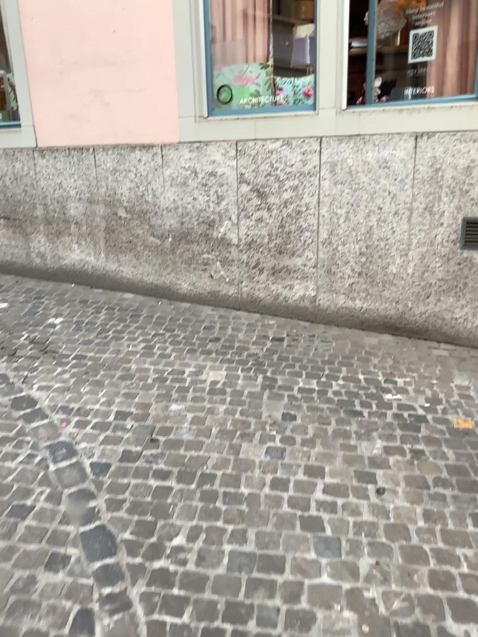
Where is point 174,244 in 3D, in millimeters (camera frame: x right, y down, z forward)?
(-516, -548, 4293)

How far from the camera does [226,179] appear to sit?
3.98 meters

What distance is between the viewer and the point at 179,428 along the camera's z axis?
2.60 meters

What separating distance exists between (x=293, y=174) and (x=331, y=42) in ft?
2.85

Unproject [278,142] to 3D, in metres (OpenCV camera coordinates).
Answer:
(0.29, -1.21, 3.78)

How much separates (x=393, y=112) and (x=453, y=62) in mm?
619

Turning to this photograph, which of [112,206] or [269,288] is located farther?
[112,206]

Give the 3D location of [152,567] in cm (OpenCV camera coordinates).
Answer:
(-30, 89, 184)

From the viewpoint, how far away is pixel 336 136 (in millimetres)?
3621

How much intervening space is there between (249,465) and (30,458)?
981mm

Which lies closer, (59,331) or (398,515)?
(398,515)

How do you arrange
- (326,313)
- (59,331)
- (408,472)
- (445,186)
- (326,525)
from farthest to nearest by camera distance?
(326,313), (59,331), (445,186), (408,472), (326,525)

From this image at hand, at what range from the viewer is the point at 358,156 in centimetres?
360

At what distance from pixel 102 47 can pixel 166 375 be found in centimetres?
267

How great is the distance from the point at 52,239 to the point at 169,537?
3.44 m

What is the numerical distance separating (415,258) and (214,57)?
2.16 metres

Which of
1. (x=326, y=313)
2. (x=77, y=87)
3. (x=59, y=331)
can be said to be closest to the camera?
(x=59, y=331)

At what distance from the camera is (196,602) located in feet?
5.60

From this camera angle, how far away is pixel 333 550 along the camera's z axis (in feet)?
6.18

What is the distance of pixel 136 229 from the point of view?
173 inches

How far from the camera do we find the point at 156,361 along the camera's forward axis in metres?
3.31

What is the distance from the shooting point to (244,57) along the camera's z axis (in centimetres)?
409

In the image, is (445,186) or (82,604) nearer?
(82,604)
